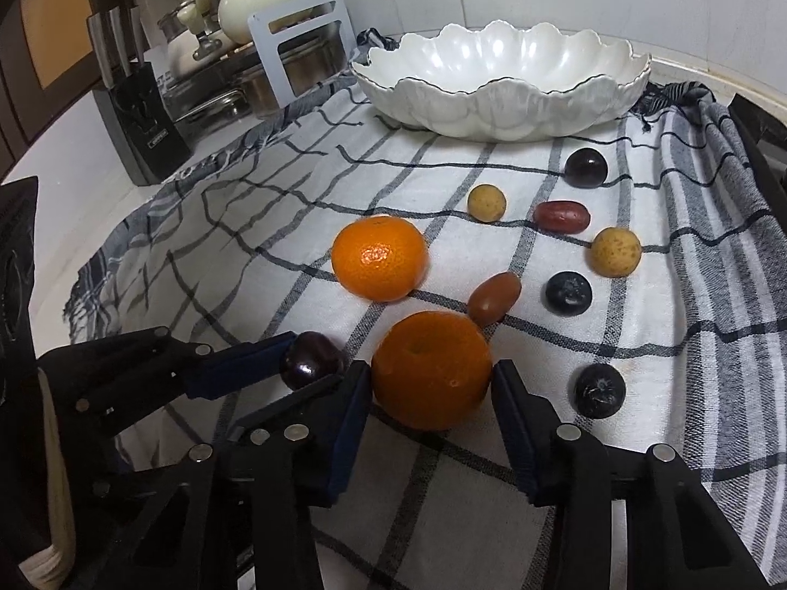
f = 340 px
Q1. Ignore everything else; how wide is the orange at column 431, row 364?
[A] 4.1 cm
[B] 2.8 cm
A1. [A] 4.1 cm

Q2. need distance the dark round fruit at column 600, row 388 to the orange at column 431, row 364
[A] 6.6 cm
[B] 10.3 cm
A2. [A] 6.6 cm

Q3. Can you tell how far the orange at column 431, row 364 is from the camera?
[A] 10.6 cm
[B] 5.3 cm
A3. [A] 10.6 cm

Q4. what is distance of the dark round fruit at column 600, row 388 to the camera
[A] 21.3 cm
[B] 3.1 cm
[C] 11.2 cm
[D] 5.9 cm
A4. [C] 11.2 cm

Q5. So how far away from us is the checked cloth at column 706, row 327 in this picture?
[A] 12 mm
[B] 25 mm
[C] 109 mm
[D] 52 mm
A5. [C] 109 mm

